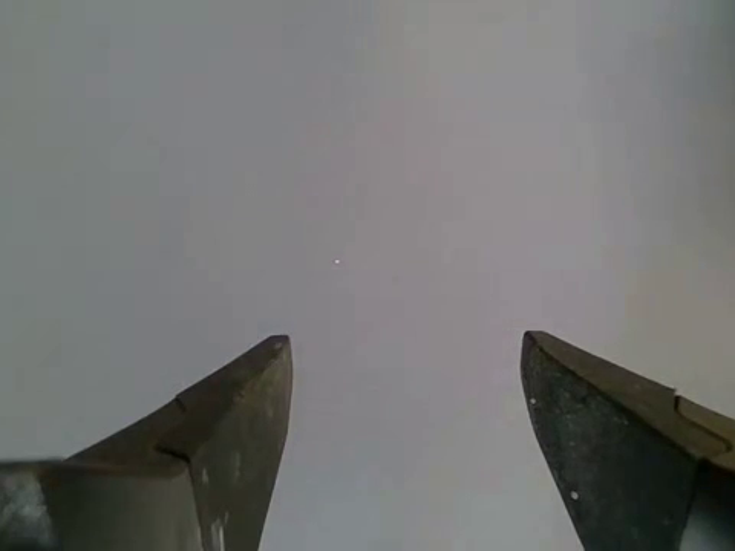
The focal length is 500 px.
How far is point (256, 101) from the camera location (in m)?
0.23

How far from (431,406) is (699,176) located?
0.603 feet

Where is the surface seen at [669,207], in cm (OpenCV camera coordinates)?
(15.2, -3.4, 25.2)

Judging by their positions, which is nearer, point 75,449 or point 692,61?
point 75,449

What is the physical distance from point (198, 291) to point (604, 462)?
0.579 ft

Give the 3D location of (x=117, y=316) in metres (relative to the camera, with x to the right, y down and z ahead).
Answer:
(-0.106, 0.017, 0.206)

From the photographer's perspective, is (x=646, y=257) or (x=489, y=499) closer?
(x=489, y=499)

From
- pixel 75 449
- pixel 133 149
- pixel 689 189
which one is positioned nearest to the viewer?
pixel 75 449

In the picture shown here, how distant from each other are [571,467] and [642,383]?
19 millimetres

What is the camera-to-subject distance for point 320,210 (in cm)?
22.7

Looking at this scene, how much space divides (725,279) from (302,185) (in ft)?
0.70

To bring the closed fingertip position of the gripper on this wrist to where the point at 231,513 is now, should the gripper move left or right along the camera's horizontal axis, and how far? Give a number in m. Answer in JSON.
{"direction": "left", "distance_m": 0.027}

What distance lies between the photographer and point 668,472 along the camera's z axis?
0.06 meters

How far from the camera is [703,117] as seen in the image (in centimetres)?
26.5

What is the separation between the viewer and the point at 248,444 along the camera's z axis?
0.250 feet

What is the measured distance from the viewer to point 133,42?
231mm

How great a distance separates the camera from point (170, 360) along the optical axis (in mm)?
206

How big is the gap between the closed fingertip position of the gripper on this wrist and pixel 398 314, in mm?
114

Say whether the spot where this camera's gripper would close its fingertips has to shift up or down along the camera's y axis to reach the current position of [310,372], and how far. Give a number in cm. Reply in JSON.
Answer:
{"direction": "down", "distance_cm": 2.3}

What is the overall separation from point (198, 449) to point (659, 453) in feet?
0.19

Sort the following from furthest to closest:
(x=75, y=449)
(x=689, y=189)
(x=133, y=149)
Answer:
1. (x=689, y=189)
2. (x=133, y=149)
3. (x=75, y=449)

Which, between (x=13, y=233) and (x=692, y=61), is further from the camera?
(x=692, y=61)

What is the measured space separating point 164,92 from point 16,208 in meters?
0.08

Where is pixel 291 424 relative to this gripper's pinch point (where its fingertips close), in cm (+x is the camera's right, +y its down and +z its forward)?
(-4.0, 4.4, 9.8)

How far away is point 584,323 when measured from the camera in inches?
9.20

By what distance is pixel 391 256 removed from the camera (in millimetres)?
227

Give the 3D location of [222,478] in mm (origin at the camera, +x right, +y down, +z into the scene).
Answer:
(-20, 28, 67)
